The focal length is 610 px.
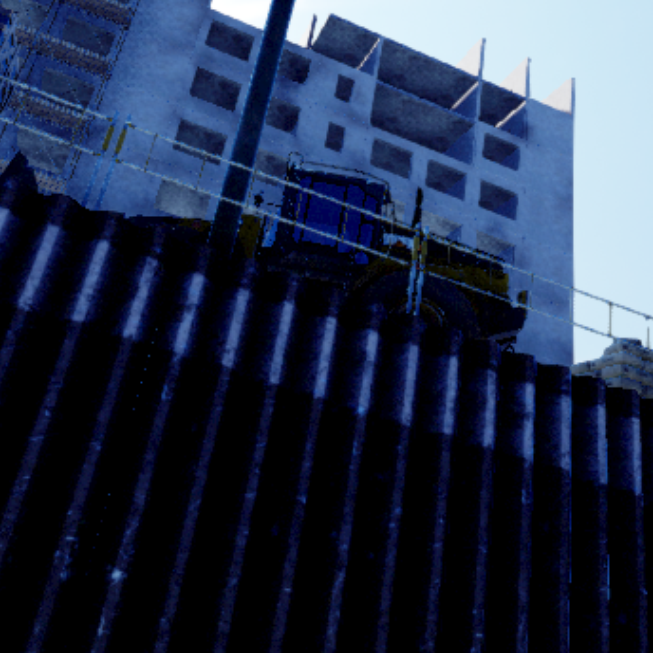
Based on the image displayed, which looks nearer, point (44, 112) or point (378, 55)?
point (44, 112)

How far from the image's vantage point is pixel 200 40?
36224 mm

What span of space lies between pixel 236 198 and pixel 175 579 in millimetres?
4350

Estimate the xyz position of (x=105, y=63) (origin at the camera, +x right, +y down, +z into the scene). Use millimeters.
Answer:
(-12228, -14541, 31493)

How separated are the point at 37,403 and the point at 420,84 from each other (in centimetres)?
4639

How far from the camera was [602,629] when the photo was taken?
688 centimetres

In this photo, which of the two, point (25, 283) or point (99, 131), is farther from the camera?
point (99, 131)

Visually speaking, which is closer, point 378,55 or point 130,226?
point 130,226

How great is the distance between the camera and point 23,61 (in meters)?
31.1

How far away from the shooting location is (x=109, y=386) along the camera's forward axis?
5365 millimetres

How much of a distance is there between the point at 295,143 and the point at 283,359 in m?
32.9

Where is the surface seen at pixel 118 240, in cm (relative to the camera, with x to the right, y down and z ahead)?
(-212, -88, 587)

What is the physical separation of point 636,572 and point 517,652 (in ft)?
5.94

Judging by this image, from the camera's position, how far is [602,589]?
703 cm

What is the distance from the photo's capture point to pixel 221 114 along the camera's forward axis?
116 feet

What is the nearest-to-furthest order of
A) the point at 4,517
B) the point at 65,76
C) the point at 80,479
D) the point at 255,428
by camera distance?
the point at 4,517
the point at 80,479
the point at 255,428
the point at 65,76

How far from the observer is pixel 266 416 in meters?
5.95

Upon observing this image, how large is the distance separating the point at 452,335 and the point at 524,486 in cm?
177

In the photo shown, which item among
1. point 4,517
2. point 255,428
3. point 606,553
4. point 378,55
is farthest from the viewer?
point 378,55

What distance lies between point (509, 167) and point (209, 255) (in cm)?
4366

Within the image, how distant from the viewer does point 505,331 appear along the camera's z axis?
34.6ft

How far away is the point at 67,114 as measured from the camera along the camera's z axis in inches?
1170

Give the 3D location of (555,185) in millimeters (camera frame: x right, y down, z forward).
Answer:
(15495, -9999, 45253)
